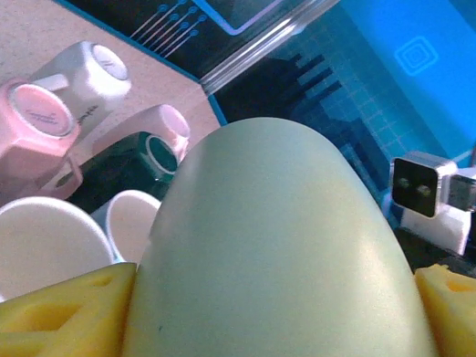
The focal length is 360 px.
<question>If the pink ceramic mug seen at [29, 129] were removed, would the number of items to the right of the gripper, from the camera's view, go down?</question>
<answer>no</answer>
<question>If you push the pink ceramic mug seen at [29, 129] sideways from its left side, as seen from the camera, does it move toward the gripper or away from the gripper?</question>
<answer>toward the gripper</answer>
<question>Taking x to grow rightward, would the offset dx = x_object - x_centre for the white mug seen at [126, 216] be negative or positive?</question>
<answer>negative</answer>
